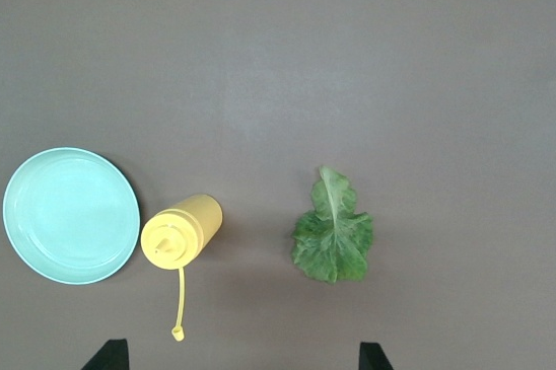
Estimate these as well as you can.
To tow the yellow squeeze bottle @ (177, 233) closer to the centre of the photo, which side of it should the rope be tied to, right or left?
Right

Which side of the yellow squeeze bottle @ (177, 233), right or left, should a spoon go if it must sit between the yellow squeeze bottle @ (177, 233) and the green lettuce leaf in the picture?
Right

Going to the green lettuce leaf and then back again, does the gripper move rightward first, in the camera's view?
Yes

